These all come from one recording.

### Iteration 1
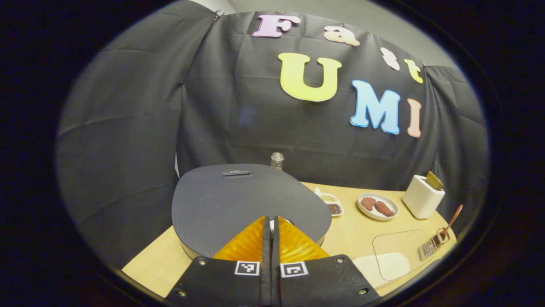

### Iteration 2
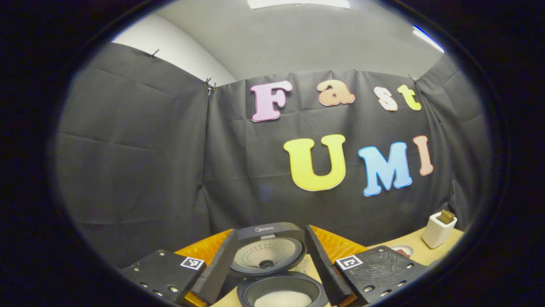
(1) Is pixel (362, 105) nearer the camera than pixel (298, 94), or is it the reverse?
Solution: pixel (362, 105)
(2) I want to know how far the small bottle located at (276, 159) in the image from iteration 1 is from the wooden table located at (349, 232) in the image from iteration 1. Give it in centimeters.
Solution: 35.1 centimeters
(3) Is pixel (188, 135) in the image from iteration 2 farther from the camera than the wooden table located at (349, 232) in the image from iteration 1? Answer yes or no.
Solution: yes
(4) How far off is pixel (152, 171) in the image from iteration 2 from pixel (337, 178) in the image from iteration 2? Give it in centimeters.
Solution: 96.4 centimeters
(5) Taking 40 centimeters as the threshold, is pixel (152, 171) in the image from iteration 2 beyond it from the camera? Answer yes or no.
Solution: yes
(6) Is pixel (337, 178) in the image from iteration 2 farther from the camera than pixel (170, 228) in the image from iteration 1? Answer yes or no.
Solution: yes
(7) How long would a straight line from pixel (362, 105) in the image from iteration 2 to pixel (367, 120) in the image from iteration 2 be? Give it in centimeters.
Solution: 14.0 centimeters
